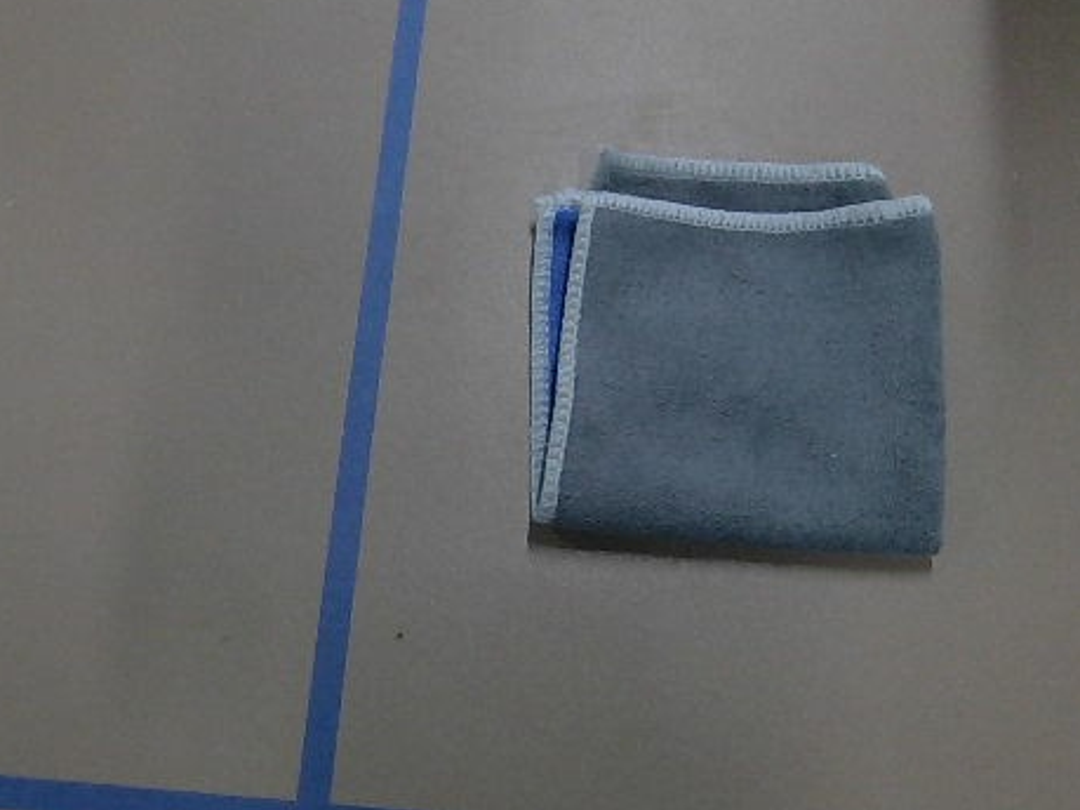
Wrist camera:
The width across the cloth at (749, 347) works out to 12.7 cm.
Relative to the camera, the cloth at (749, 347) sits at a depth of 34.8 cm.
